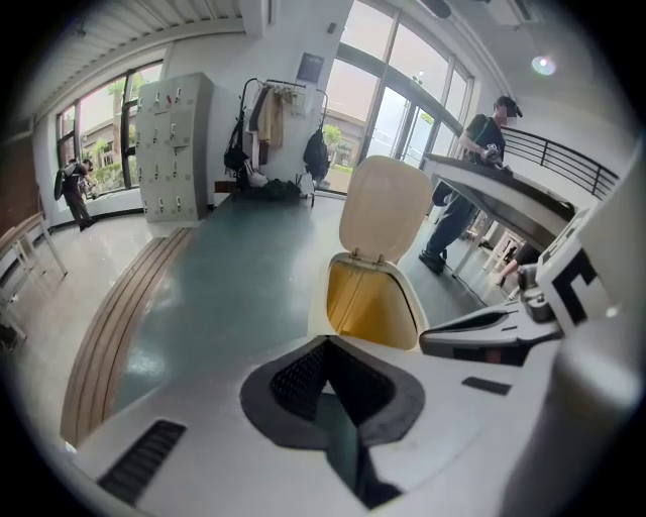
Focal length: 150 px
Estimate the depth separation of the surface at (332, 298) relative to the surface at (365, 206). [inches]
=> approx. 5.8 inches
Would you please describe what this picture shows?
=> A wide-angle view from a robot or gripper shows a bright room with an open-lidded bin in front, lockers and a clothes rack by the wall, and people standing near the windows and a table.
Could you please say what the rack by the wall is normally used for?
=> Hanging clothes and bags.
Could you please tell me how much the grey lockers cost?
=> Can't tell from the photo.
